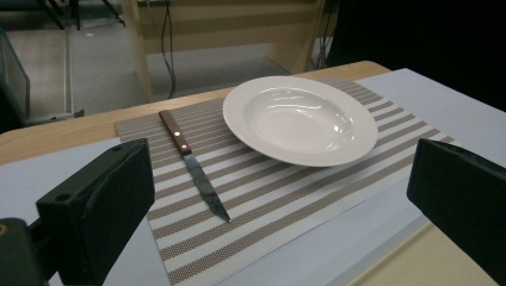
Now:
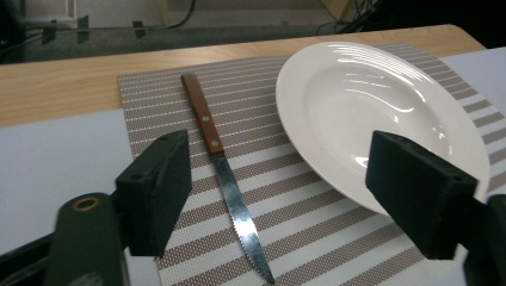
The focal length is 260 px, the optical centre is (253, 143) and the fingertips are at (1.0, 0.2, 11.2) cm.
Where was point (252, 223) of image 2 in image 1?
[213, 189]
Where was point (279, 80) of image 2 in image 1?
[225, 105]
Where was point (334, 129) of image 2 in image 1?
[272, 129]
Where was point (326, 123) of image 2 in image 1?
[265, 126]
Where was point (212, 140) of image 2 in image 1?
[182, 145]
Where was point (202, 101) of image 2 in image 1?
[174, 125]
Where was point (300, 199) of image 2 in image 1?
[250, 173]
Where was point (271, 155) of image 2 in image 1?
[228, 150]
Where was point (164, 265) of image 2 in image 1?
[152, 217]
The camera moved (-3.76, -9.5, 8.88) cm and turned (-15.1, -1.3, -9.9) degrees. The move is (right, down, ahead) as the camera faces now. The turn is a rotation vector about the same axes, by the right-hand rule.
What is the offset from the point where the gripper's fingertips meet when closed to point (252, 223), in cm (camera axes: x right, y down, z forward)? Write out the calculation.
In image 1: (213, 189)
Lens distortion: small
Corrected for the turn = (213, 189) rotated by (15.1, 1.3, 9.9) degrees = (218, 113)
Parallax in y = 113 - 223 = -110 px
Pixels from centre = 113 - 143 = -30 px
Depth = (focal length * move down - pixels from centre * move ahead) / parallax = (260 * (-9.5) - (-30) * 8.88) / (-110) = (-2470 - (-266.4)) / (-110) = -2203.6 / (-110) = 20.0 cm
Right of the camera = (x - centre x) * depth / focal length = (252 - 253) * 20.0 / 260 = -0.1 cm
Down from the camera = (y - centre y) * depth / focal length = (223 - 143) * 20.0 / 260 = 6.2 cm
Offset = (right, down, depth) - fingertips = (-0.1, 6.2, 20.0) - (1.0, 0.2, 11.2) = (-1.1, 6.0, 8.8) cm
If I closed now, would that point be between the fingertips? no
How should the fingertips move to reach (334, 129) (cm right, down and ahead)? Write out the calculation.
In image 1: (272, 129)
Lens distortion: small
Corrected for the turn = (272, 129) rotated by (15.1, 1.3, 9.9) degrees = (287, 62)
Parallax in y = 62 - 129 = -67 px
Pixels from centre = 62 - 143 = -81 px
Depth = (focal length * move down - pixels from centre * move ahead) / parallax = (260 * (-9.5) - (-81) * 8.88) / (-67) = (-2470 - (-719.28)) / (-67) = -1750.72 / (-67) = 26.1 cm
Right of the camera = (x - centre x) * depth / focal length = (334 - 253) * 26.1 / 260 = 8.1 cm
Down from the camera = (y - centre y) * depth / focal length = (129 - 143) * 26.1 / 260 = -1.4 cm
Offset = (right, down, depth) - fingertips = (8.1, -1.4, 26.1) - (1.0, 0.2, 11.2) = (7.1, -1.6, 14.9) cm
If I closed now, would that point be between the fingertips? no
